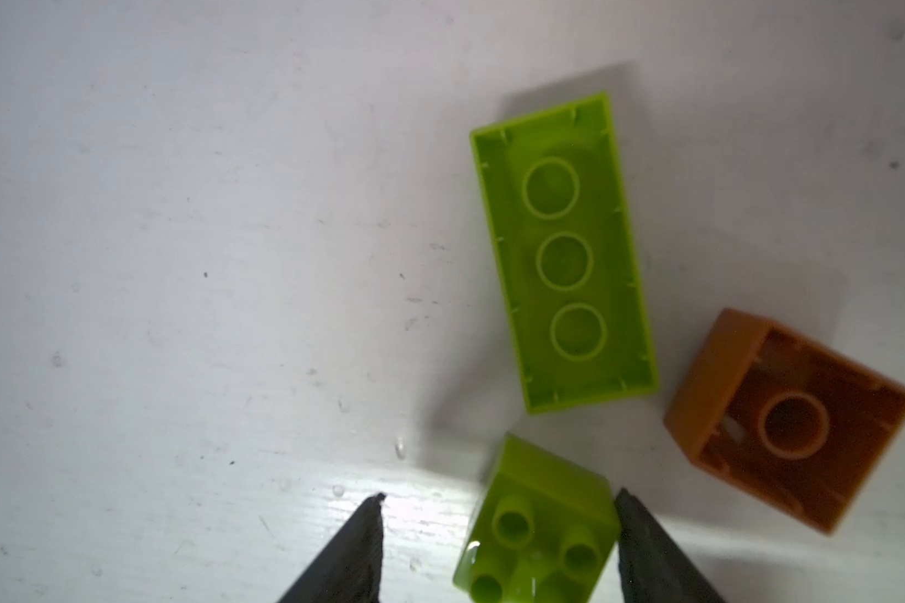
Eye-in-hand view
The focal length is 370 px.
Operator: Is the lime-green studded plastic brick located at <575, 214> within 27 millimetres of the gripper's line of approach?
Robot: no
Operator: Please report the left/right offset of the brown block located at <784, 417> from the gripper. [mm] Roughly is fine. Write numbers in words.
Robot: right by sixty-two millimetres
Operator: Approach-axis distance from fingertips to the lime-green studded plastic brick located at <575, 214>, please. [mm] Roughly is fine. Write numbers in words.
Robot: twenty-five millimetres
